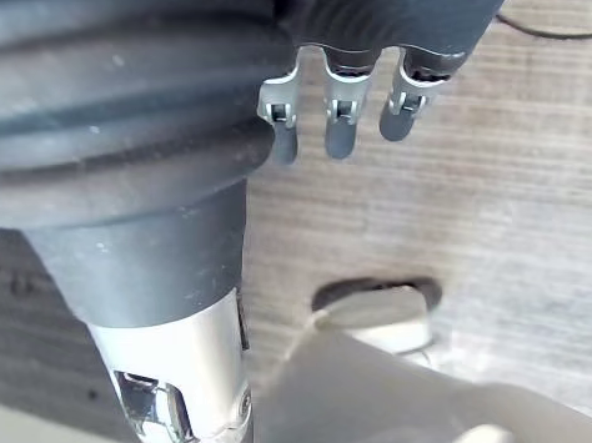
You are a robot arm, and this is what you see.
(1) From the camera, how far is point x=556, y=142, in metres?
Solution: 0.540 m
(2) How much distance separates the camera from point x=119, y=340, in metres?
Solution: 0.060 m
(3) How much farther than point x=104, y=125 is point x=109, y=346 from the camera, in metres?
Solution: 0.020 m
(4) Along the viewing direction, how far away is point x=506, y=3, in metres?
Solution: 0.572 m
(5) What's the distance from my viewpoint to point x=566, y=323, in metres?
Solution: 0.517 m
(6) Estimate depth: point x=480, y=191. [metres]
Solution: 0.553 m
